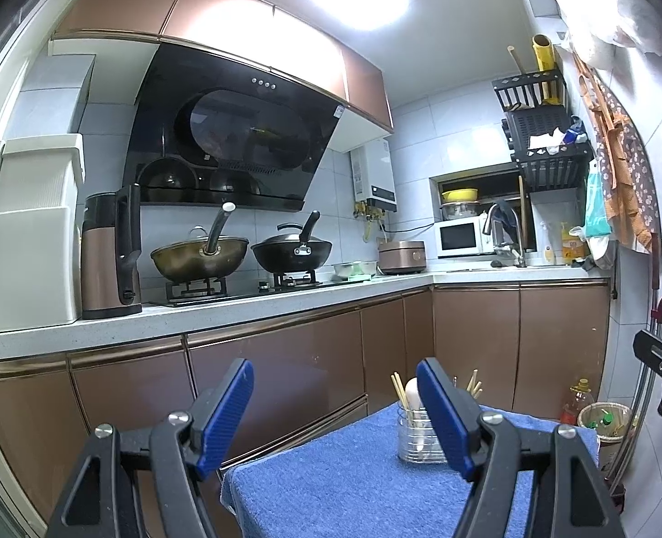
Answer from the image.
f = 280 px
<question>What's the distance from my viewpoint to the kitchen counter at (248, 305)? Tell me briefly.</question>
<answer>60.9 cm from the camera.</answer>
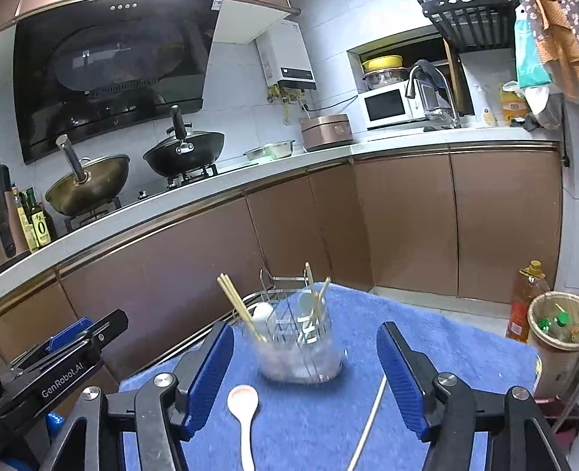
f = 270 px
<question>What's the distance from my viewpoint to point (238, 93)? Tell me briefly.</question>
<answer>139.6 cm from the camera.</answer>
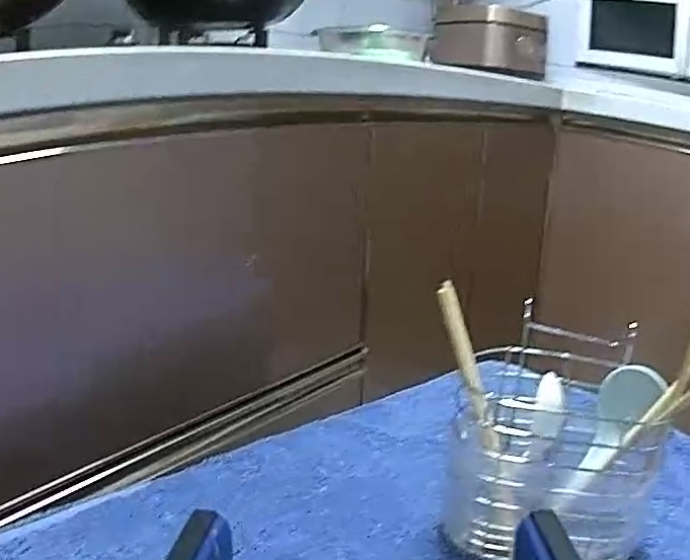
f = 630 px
<question>What's the distance from my viewpoint to the white spoon at (548, 409)? Tell me briefly.</question>
<answer>34.9 cm from the camera.</answer>
